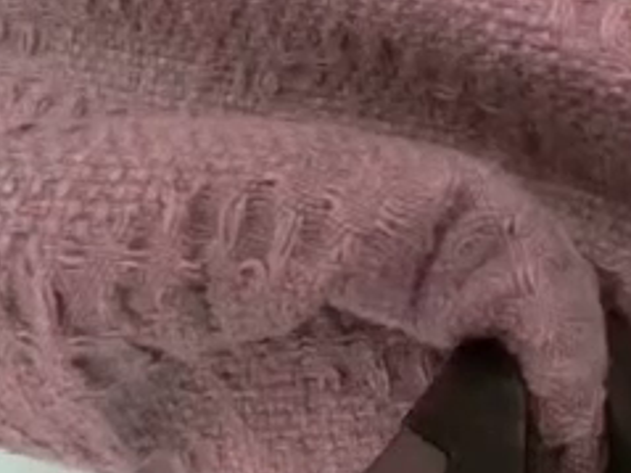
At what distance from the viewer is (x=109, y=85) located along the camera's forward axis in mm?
149

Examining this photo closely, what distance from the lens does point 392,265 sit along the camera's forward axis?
108 millimetres

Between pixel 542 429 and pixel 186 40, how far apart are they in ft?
0.284

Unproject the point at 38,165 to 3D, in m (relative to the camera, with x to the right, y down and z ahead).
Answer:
(-0.037, -0.010, 0.125)

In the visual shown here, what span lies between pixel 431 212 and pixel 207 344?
0.123 ft

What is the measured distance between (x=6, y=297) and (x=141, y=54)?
4.6cm

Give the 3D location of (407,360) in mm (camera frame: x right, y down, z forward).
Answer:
(13, 17, 119)

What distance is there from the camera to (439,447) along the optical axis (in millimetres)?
70

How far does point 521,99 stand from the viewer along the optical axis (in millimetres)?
117

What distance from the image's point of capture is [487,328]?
9.8 cm

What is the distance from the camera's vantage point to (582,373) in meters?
0.086

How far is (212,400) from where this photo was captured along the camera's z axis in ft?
0.420

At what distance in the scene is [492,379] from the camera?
0.084 meters

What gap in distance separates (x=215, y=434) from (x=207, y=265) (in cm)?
2.9

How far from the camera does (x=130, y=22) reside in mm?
145

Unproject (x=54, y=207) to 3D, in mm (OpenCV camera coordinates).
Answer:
(-34, -4, 122)

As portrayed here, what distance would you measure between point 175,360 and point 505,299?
0.168 feet
